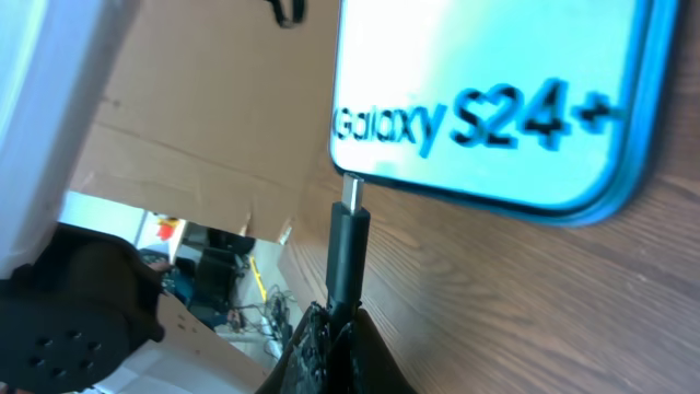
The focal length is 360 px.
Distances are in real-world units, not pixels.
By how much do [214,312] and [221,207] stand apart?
2.63m

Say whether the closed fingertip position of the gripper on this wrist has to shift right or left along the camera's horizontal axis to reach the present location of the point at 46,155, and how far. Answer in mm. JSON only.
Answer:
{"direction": "left", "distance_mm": 153}

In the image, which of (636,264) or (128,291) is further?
(636,264)

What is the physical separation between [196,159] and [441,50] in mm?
795

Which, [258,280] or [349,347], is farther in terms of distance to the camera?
[258,280]

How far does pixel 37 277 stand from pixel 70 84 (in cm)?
11.4

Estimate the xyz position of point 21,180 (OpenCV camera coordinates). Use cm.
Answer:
(-16.5, -0.8, 17.8)

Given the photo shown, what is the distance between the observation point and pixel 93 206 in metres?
3.12

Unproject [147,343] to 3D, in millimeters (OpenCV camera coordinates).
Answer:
(-133, 98, 233)

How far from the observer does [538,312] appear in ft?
1.11

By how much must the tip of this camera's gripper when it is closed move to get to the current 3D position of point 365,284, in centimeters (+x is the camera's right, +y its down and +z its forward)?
(3.2, 11.0, 48.6)

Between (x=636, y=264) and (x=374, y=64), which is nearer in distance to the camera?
(x=374, y=64)

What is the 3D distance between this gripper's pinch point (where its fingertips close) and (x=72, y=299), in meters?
0.19

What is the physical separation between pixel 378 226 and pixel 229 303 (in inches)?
120.97

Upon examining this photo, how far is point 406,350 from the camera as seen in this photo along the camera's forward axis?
18.36 inches

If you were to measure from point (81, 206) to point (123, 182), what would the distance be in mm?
3018

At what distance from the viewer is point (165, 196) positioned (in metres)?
0.77

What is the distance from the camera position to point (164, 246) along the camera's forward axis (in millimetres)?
3453

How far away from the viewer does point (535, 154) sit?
4.7 cm

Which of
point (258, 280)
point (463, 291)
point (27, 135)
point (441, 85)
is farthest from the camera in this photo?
point (258, 280)

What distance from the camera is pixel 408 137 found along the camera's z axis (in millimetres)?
71

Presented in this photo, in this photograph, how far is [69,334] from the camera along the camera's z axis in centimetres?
20.0

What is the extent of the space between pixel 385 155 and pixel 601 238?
1.062ft

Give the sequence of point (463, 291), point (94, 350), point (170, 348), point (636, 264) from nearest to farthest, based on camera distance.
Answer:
point (94, 350)
point (170, 348)
point (636, 264)
point (463, 291)

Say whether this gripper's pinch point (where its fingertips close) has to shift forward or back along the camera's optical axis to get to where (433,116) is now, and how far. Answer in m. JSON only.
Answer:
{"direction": "back", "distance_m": 0.030}

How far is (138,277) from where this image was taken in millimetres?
250

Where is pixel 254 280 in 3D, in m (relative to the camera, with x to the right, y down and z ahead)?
(-0.833, 0.770, 3.194)
